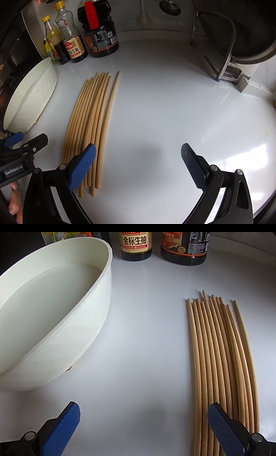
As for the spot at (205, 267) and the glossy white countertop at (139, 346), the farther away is the spot at (205, 267).
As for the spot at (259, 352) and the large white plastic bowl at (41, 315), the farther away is the large white plastic bowl at (41, 315).
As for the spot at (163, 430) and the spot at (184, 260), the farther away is the spot at (184, 260).
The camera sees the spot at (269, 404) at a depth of 138 millimetres.
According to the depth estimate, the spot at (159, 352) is 187 millimetres from the camera.
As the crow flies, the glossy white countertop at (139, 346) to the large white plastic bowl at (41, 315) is 157 millimetres.
